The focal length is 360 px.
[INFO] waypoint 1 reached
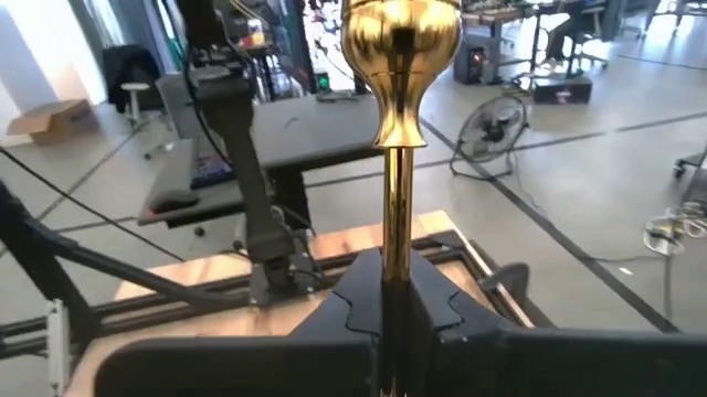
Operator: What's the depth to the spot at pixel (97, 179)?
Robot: 3.47 meters
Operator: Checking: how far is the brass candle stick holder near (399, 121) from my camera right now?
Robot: 0.08 meters
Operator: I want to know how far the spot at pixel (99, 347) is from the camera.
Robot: 0.64 meters
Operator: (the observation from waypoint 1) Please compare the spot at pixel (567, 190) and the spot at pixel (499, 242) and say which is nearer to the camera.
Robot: The spot at pixel (499, 242)
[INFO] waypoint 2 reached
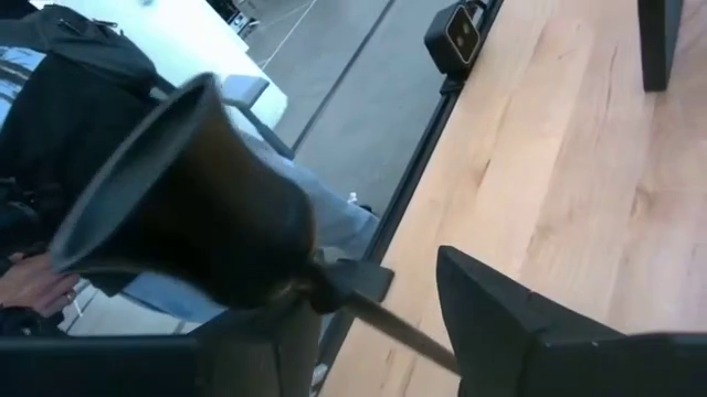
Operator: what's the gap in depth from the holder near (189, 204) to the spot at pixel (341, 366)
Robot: 0.20 meters
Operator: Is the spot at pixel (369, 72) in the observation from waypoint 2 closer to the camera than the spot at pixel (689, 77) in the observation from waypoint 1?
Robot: Yes
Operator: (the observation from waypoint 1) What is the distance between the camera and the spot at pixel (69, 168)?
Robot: 3.78 meters
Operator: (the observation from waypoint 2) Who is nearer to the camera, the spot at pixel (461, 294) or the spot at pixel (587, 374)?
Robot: The spot at pixel (587, 374)
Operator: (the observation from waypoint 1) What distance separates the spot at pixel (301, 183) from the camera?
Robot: 0.96 meters
